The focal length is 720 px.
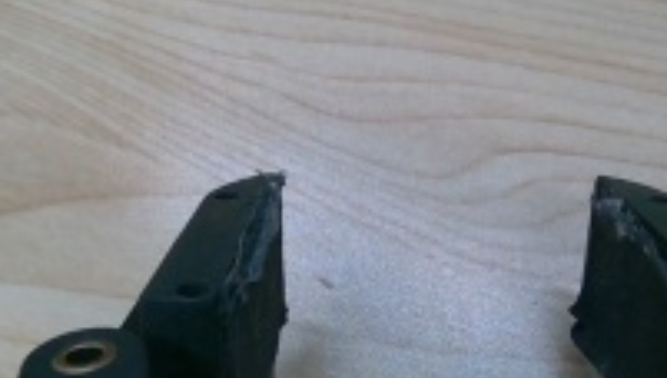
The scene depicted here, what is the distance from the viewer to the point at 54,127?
5.72 inches

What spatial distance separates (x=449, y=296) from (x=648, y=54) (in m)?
0.065

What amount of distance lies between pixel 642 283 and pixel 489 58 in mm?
71

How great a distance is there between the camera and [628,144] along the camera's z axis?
12.7 cm

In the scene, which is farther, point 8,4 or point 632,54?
point 8,4

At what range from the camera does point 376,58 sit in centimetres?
14.5

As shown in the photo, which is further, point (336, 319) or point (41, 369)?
point (336, 319)

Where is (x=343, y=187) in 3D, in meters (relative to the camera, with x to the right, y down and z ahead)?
(0.002, 0.000, 0.129)

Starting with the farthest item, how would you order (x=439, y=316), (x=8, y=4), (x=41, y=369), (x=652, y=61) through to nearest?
(x=8, y=4), (x=652, y=61), (x=439, y=316), (x=41, y=369)

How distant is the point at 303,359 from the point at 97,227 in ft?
0.151

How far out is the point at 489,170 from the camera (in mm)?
127

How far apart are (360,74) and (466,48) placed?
22mm

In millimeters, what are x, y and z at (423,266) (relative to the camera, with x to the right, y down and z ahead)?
(15, 13, 119)

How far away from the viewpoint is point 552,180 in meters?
0.125

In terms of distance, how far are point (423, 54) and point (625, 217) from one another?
67 millimetres

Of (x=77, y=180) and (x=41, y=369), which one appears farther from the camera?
(x=77, y=180)

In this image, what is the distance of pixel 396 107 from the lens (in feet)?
0.451

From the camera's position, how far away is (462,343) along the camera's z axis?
0.364 feet

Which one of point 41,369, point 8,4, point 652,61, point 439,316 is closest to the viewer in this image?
point 41,369

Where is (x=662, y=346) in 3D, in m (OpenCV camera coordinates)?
(0.036, 0.017, 0.076)

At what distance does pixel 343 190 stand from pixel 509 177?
0.097 ft

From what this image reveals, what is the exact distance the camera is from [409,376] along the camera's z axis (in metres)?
0.109

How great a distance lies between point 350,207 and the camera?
0.127m
